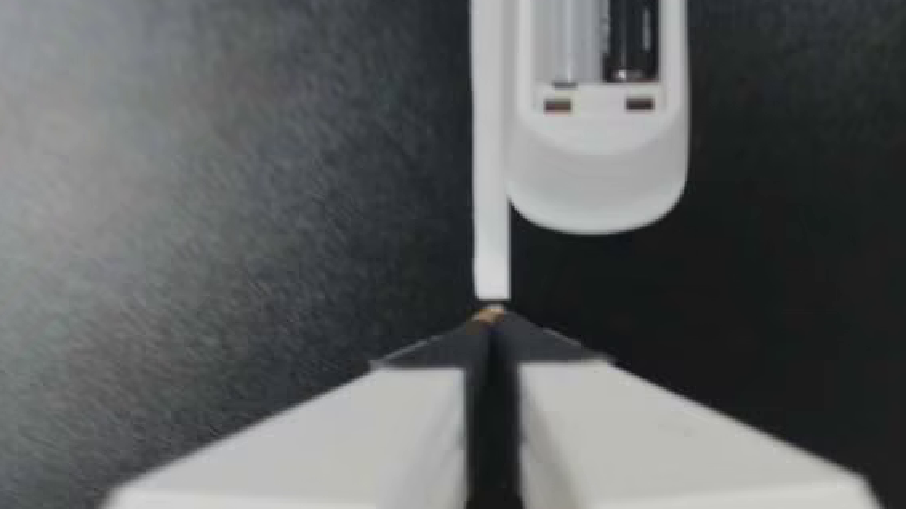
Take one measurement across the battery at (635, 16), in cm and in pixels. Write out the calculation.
Actual span ≈ 1.3 cm
Edge pixels: (605, 16), (658, 16)
Apparent span = 658 − 605 = 53 px
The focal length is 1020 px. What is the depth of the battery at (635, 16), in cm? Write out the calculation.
Depth = focal length × actual span / apparent span = 1020 × 1.3 / 53 = 25.0 cm
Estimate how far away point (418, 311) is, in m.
0.271
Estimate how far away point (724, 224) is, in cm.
26.7
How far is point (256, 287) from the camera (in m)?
0.271
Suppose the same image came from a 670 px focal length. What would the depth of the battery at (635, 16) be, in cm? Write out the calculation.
Depth = focal length × actual span / apparent span = 670 × 1.3 / 53 = 16.4 cm
